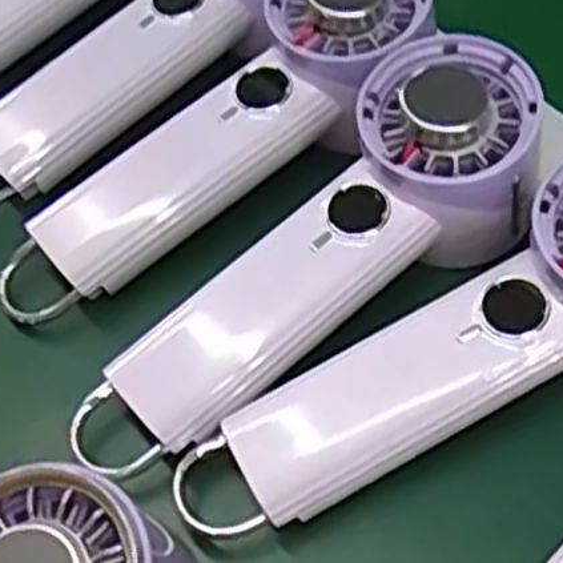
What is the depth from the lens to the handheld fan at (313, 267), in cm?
33.6
